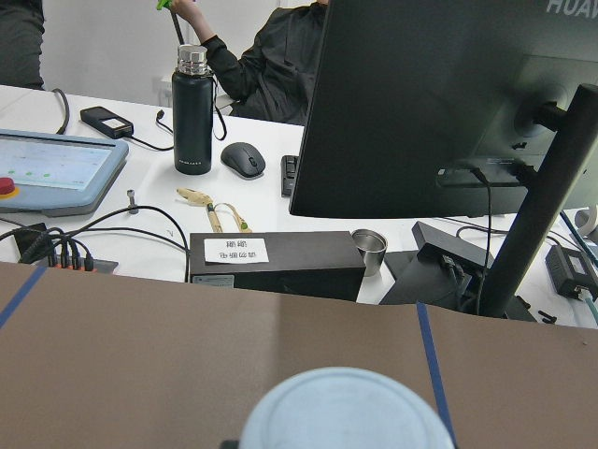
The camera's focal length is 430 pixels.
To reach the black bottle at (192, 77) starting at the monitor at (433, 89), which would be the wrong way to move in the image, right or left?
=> right
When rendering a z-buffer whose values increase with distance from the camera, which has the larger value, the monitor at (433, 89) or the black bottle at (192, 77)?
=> the black bottle
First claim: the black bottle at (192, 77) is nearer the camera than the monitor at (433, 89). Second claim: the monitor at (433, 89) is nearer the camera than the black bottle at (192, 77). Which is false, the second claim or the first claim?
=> the first claim
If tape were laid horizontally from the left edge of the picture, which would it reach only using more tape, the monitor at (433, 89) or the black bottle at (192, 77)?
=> the monitor
